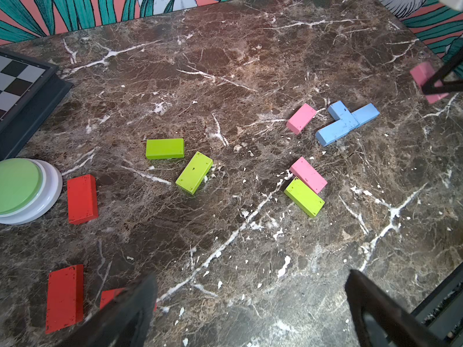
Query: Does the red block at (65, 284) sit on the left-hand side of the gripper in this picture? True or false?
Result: True.
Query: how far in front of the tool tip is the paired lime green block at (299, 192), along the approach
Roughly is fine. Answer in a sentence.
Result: Moving straight along its axis, the tool tip reaches the level of the paired lime green block at (299, 192) after 20 cm.
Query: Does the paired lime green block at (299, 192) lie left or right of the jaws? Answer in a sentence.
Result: To reach the paired lime green block at (299, 192), the hand has to go right.
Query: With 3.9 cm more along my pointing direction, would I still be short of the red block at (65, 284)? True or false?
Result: True.
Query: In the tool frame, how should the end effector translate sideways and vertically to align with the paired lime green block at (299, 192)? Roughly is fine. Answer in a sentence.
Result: In the gripper's own frame, pointing the fingers straight at the paired lime green block at (299, 192) calls for a shift of 8 cm to the right and 9 cm down.
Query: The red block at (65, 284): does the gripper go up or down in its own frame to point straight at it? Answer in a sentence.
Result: In the gripper's own frame, the vertical direction toward the red block at (65, 284) is down.
